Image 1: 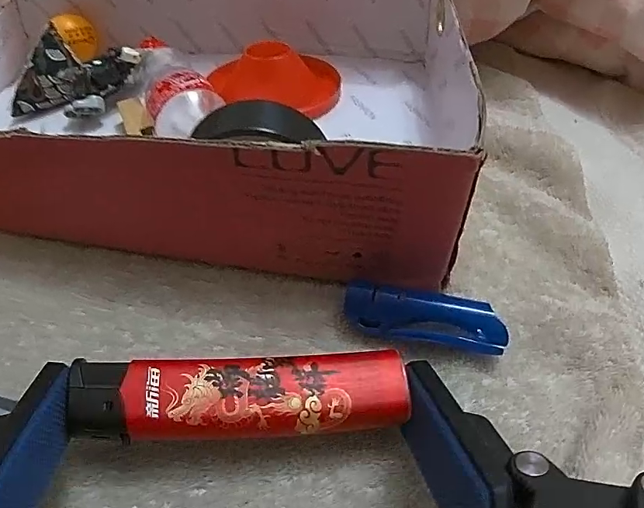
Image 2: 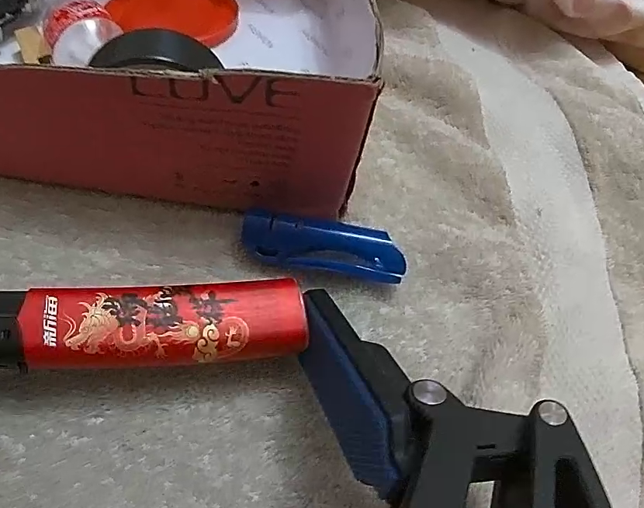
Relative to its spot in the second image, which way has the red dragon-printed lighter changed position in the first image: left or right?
Right
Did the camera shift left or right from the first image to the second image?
Right
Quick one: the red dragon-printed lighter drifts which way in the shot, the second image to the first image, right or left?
Right
